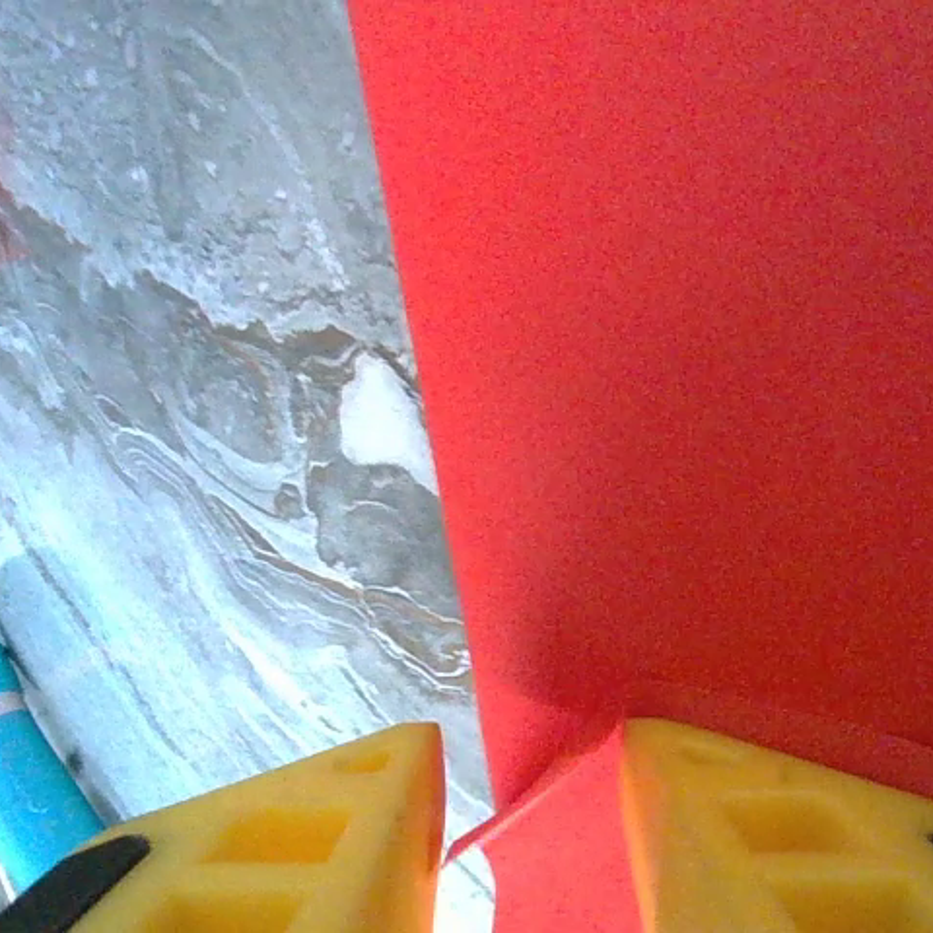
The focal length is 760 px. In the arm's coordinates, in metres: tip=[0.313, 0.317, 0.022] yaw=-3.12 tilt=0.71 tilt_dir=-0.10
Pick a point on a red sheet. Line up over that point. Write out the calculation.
Red sheet: pixel (778, 282)
Going straight down, the gripper lands at: (573, 727)
Gap right in the image: about 0.022 m
Gap up in the image: about 0.059 m
Image right, in the arm's axes = (cos(yaw), sin(yaw)) = (cos(-3.12), sin(-3.12)) = (-1.000, -0.022)
Image up, in the arm's axes = (-sin(yaw), cos(yaw)) = (0.022, -1.000)
Move = gap right * image right + gap up * image up = 0.022 * (-1.000, -0.022) + 0.059 * (0.022, -1.000) = (-0.021, -0.059) m
Goal = tip + move = (0.313, 0.317) + (-0.021, -0.059) = (0.292, 0.258) m
Length of the move = sqrt((-0.021)^2 + (-0.059)^2) = 0.063 m
Lined up before moving (within 0.02 m)? 0.063 >= 0.02, so no
